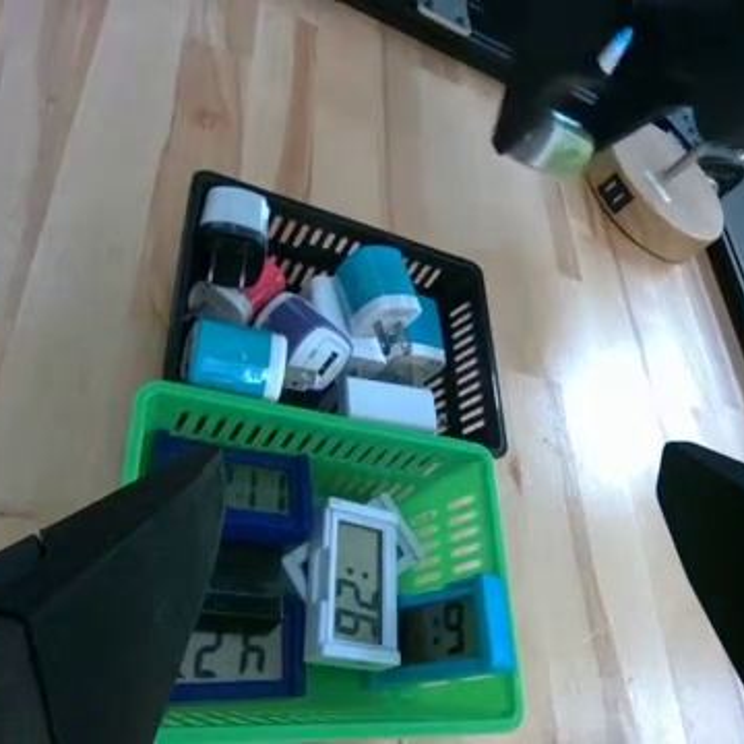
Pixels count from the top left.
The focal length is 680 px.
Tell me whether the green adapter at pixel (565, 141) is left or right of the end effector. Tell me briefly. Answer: Right, I think.
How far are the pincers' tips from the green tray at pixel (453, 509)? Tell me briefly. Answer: 197 mm away.
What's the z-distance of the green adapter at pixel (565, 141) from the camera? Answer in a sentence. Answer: It's roughly 338 mm from the lens.
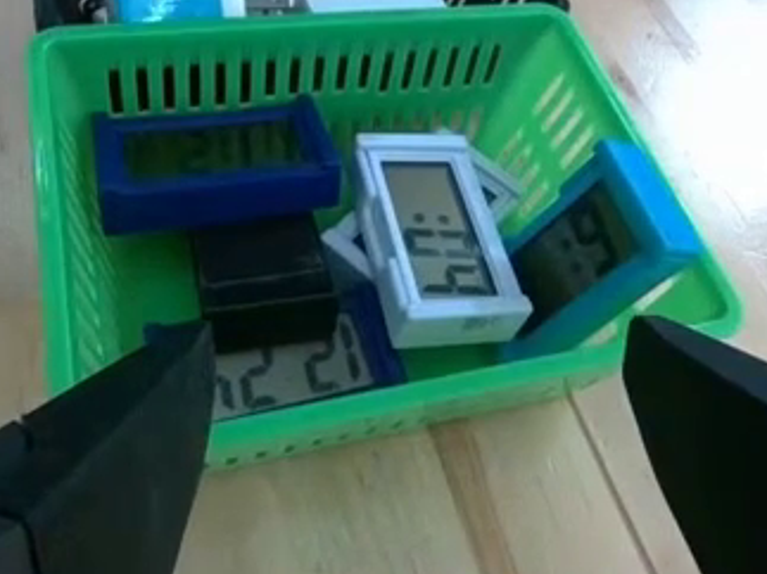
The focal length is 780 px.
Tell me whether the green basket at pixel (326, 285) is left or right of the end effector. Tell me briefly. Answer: Left, I think.
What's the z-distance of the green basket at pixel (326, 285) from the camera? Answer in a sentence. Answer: It's roughly 193 mm from the lens.
